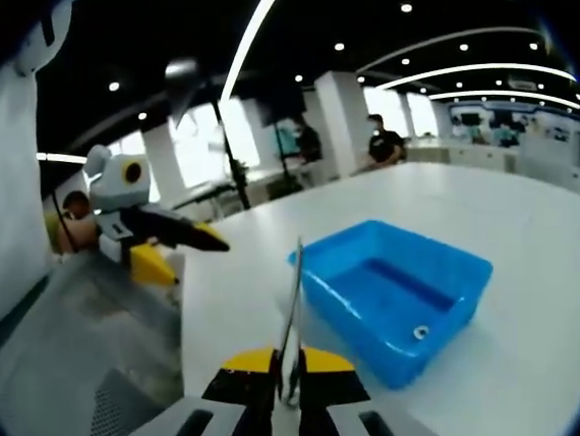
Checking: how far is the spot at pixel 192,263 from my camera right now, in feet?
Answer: 1.4 ft.
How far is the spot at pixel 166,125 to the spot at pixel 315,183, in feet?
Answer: 10.3 ft.
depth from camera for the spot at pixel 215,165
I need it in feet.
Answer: 2.9 ft.
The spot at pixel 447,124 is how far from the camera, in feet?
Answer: 14.1 ft.
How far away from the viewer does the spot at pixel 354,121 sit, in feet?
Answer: 11.8 ft.
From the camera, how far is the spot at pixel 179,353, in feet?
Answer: 0.6 ft.
